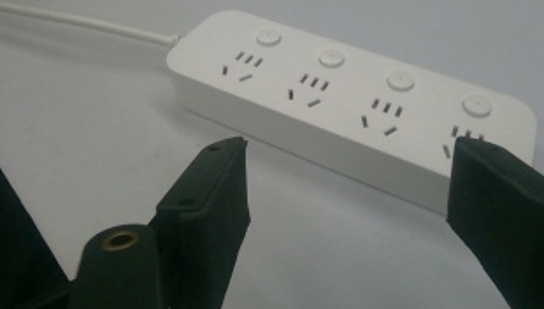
Straight-line distance, the spot at <30, 21> to the strip at <348, 106>: 259 millimetres.
The nearer to the camera, of the spot at <30, 21> and the spot at <227, 57>, is the spot at <227, 57>.
Between the spot at <311, 6> and the spot at <323, 183>, the distance is 167 millimetres.
The picture puts the strip at <348, 106> at a depth of 193 millimetres.
The scene depth at the spot at <485, 218> is 83 millimetres.
The estimated depth of the spot at <323, 183> from the camera is 203 millimetres.
